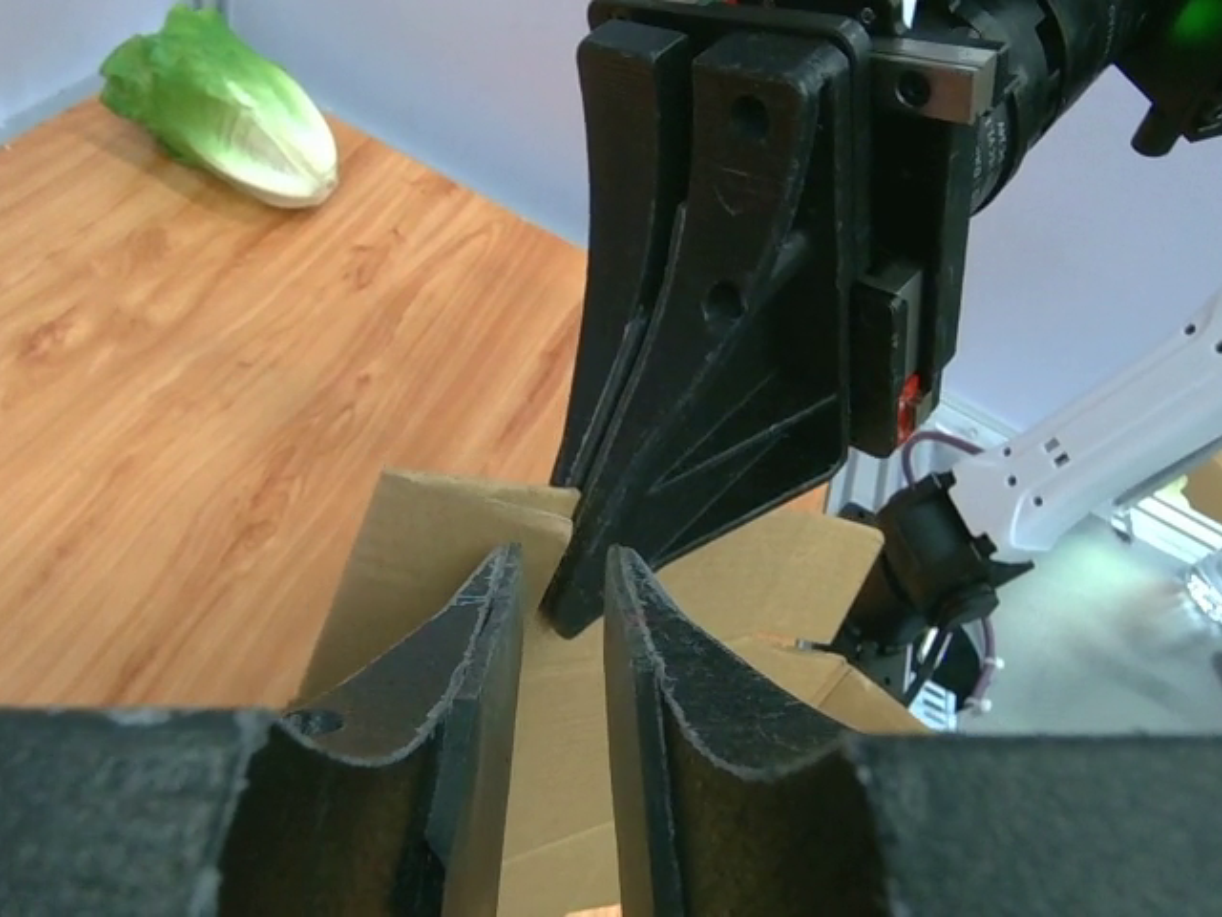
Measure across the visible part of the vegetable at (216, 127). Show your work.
Actual size: about 10.2 cm
Edges: (186, 163), (272, 63)
Apparent size = sqrt((272 - 186)^2 + (163 - 63)^2) = 132 px
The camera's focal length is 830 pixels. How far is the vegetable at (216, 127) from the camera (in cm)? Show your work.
Depth = focal length * actual size / apparent size = 830 * 10.2 / 132 = 64.1 cm
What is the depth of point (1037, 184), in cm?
66.2
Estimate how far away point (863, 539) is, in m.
0.283
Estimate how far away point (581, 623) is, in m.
0.181
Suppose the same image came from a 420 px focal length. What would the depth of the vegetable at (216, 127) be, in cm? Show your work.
Depth = focal length * actual size / apparent size = 420 * 10.2 / 132 = 32.5 cm
